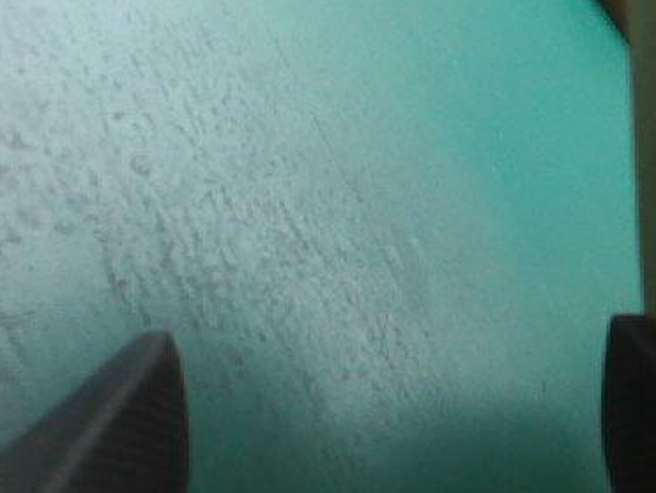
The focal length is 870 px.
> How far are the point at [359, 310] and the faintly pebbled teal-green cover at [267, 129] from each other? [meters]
0.099
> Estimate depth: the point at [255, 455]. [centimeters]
33.8
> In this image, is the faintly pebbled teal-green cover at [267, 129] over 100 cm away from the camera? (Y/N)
N
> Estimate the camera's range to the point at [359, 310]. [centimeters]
40.8
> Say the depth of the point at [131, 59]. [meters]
0.390
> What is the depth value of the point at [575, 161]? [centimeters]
62.0
